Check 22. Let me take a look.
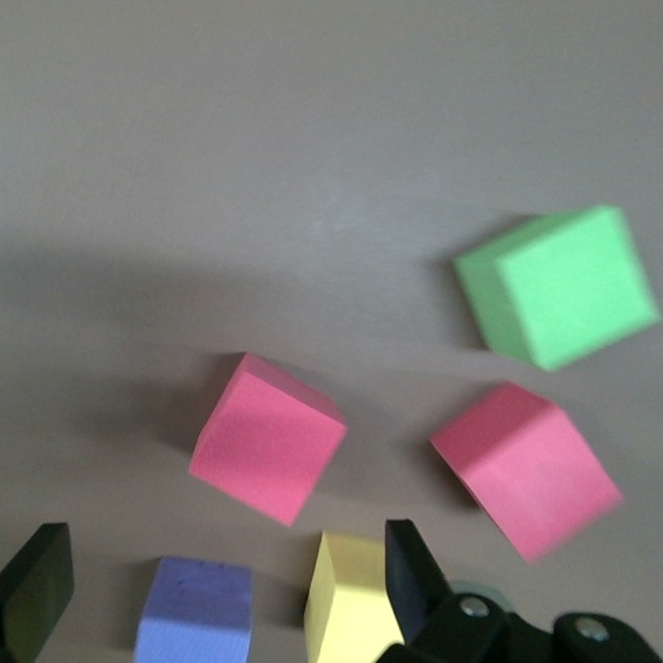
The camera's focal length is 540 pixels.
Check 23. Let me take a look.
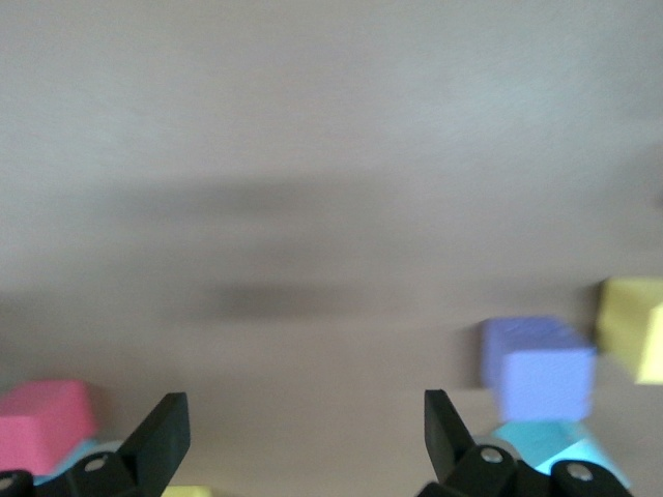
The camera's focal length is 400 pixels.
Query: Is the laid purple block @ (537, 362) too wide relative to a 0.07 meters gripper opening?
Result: yep
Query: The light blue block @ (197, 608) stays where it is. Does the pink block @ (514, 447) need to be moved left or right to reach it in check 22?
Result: left
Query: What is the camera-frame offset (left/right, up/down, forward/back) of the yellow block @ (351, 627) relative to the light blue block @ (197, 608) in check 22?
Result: 0.081 meters to the right, 0.001 meters down, 0.017 meters back
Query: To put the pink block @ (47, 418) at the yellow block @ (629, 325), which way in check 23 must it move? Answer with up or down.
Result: up
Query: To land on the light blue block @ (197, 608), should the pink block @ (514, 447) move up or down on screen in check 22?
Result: down
